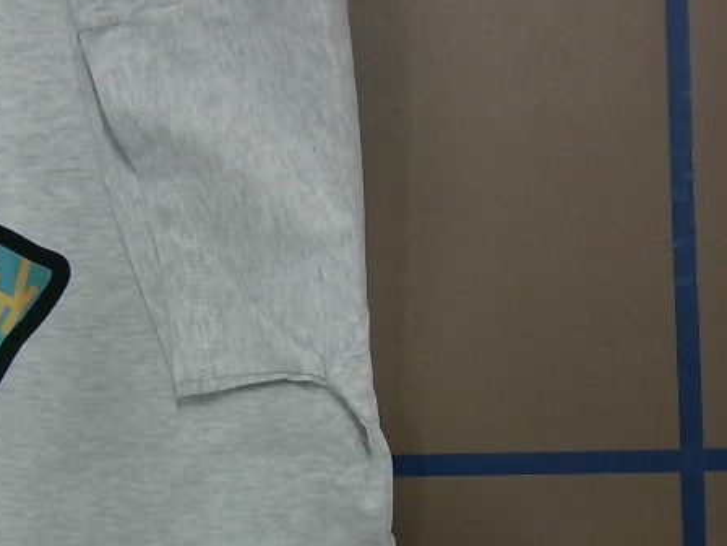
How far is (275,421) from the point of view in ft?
1.085

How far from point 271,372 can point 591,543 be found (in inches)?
6.26

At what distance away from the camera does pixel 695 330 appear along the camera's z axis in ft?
1.099

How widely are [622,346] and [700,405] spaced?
1.64 inches

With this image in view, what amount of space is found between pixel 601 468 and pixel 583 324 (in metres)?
0.064

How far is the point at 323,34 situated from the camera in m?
0.325

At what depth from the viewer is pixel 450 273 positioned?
0.339 m

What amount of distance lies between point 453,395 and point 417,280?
0.177 feet

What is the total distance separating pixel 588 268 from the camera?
0.338m

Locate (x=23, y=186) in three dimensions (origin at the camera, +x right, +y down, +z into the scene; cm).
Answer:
(-15.8, -4.0, 34.5)

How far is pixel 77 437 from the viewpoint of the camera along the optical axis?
13.16 inches

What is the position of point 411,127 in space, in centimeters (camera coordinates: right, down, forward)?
(2.1, -6.5, 34.4)

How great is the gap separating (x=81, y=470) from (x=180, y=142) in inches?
6.12

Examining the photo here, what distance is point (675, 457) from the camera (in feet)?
1.086

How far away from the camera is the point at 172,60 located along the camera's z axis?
1.120 feet

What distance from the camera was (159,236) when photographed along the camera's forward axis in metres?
0.339

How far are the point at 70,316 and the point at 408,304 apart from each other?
0.508ft

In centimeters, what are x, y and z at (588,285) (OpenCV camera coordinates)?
(9.9, 0.6, 33.7)
